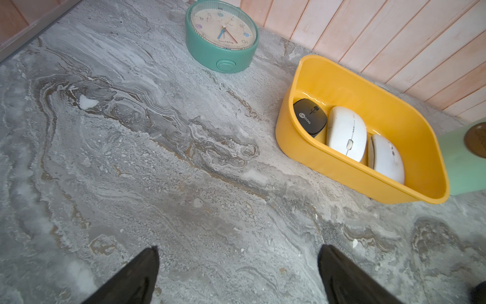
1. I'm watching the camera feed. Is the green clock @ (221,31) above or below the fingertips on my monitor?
above
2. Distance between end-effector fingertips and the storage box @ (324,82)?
0.291 m
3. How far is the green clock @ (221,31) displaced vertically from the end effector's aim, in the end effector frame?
up by 0.133 m
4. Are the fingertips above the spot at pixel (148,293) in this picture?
yes
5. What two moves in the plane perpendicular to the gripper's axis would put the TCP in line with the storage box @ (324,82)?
right by 0.145 m, up by 0.061 m
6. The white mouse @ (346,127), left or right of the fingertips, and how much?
right by 0.165 m
